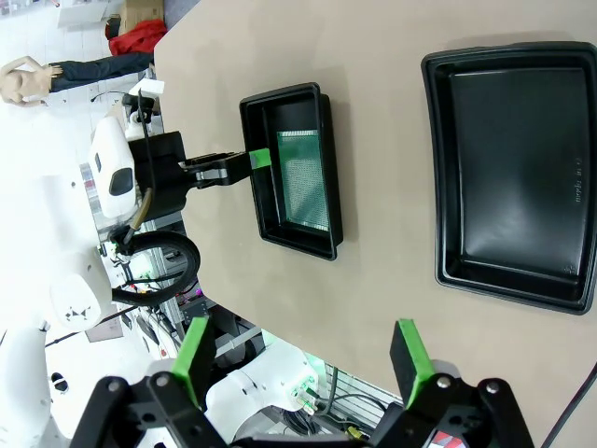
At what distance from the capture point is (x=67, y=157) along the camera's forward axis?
8.085ft

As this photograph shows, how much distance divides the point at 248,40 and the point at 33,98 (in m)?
2.89

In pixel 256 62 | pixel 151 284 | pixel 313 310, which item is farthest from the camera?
pixel 151 284

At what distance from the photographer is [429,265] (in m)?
0.31

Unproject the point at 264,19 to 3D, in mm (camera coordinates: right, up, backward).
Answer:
(-46, 264, -357)

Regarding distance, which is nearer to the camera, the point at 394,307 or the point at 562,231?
the point at 562,231

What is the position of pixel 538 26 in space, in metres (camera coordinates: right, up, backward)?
(0.171, 0.149, -0.165)

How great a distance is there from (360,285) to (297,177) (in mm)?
149

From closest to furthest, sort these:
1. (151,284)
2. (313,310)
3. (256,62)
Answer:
(256,62) → (313,310) → (151,284)

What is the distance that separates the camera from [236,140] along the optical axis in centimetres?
47.5

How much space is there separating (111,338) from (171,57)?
2.80 meters

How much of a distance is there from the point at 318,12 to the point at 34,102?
3023mm

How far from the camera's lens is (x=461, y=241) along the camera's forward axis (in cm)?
27.0

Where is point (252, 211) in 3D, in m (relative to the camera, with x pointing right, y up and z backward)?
(-0.074, 0.032, -0.499)

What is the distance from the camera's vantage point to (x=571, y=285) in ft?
0.66

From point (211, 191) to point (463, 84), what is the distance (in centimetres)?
45.5

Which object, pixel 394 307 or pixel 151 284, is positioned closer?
pixel 394 307

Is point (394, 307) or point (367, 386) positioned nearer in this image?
point (394, 307)

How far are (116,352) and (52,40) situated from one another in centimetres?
299.2

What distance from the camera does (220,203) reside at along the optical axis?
56.2 centimetres

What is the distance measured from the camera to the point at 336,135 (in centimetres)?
34.2

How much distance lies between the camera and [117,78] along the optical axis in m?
2.66

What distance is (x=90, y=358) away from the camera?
2.49 metres
